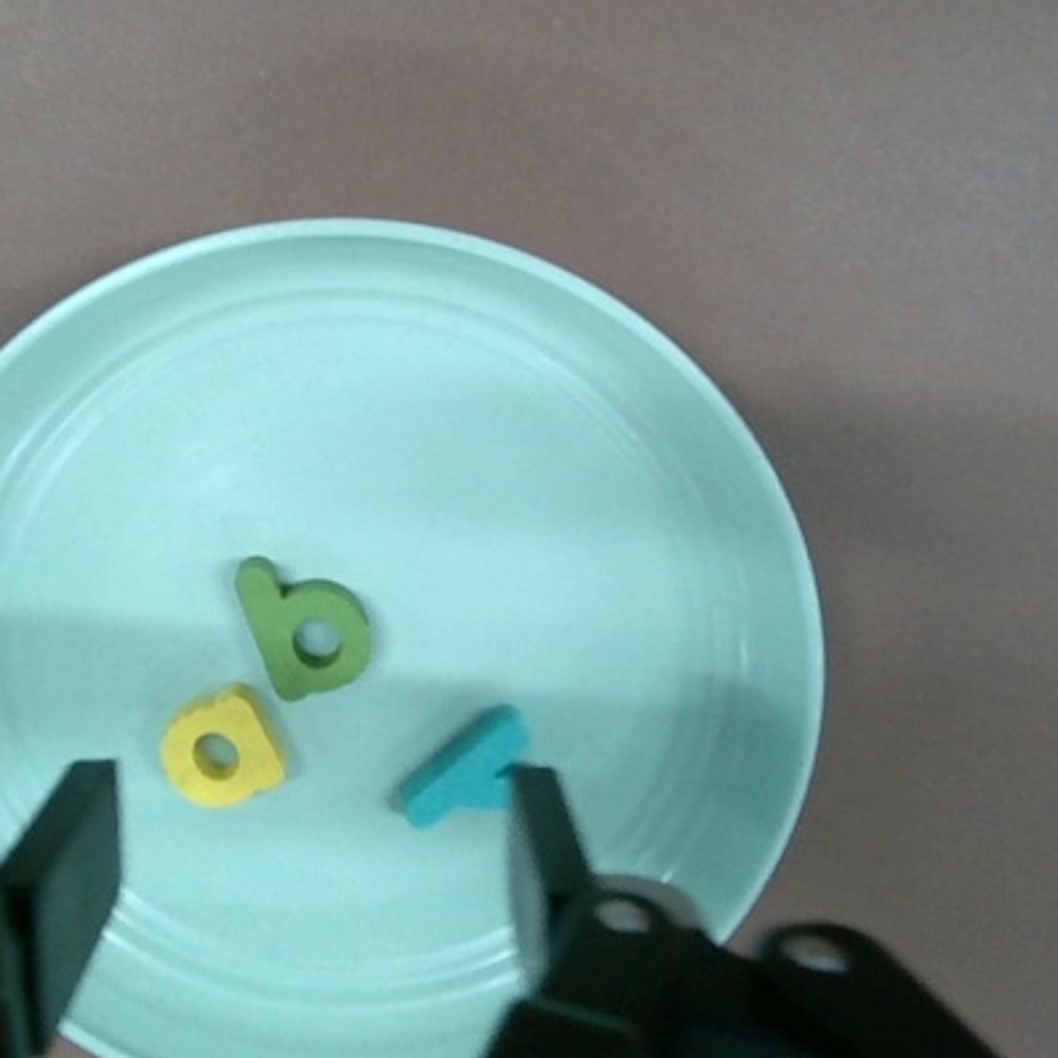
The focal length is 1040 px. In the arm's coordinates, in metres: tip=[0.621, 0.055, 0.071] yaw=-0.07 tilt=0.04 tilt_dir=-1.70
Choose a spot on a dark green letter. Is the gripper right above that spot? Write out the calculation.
Dark green letter: at (305, 632)
Going straight down, the gripper lands at: (336, 664)
Error right in the image ~ -0.007 m
Error up in the image ~ 0.006 m
Image right, in the arm's axes = (cos(yaw), sin(yaw)) = (cos(-0.07), sin(-0.07)) = (0.998, -0.070)
Image up, in the arm's axes = (-sin(yaw), cos(yaw)) = (0.070, 0.998)
Move = error right * image right + error up * image up = -0.007 * (0.998, -0.070) + 0.006 * (0.070, 0.998) = (-0.007, 0.006) m
Target = tip + move = (0.621, 0.055) + (-0.007, 0.006) = (0.614, 0.061) m
Distance to move = sqrt((-0.007)**2 + 0.006**2) = 0.009 m
Lined up (within 0.02 m)? 0.009 < 0.02, so yes
